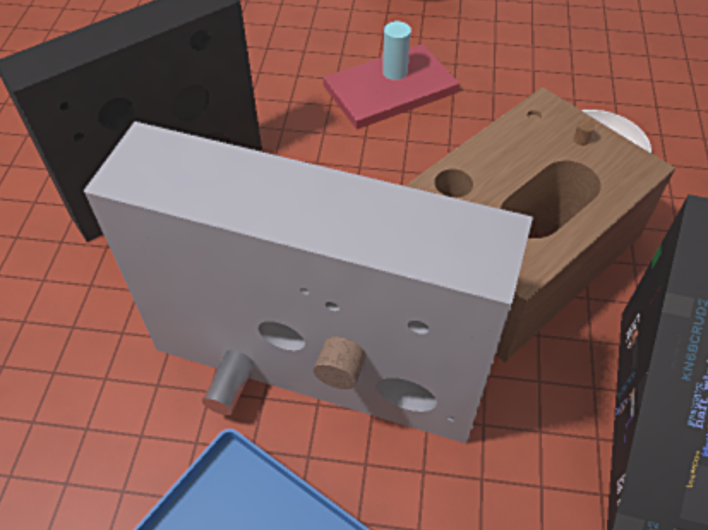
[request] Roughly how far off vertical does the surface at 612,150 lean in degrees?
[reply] 90 deg
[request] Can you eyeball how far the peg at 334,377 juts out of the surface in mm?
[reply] 17 millimetres
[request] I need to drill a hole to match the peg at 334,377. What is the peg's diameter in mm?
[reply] 23 millimetres
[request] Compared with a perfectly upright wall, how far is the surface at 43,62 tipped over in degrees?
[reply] 90 deg
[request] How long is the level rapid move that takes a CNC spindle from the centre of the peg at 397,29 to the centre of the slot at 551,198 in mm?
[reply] 207 millimetres
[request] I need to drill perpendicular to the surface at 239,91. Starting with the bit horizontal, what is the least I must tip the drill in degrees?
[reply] 0 deg
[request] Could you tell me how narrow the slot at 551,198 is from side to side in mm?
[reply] 36 millimetres
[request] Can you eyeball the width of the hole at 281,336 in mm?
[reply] 26 millimetres
